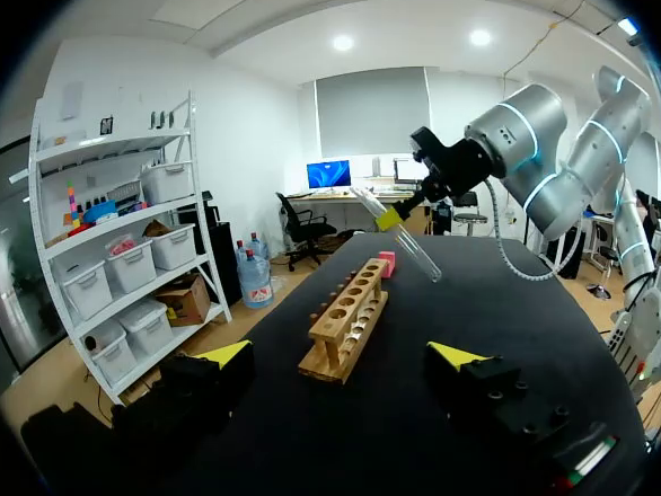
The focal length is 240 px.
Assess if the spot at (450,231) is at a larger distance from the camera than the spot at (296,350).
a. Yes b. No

a

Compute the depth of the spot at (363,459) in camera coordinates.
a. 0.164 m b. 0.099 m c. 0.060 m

a

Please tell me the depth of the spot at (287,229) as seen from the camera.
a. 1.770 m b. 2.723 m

b

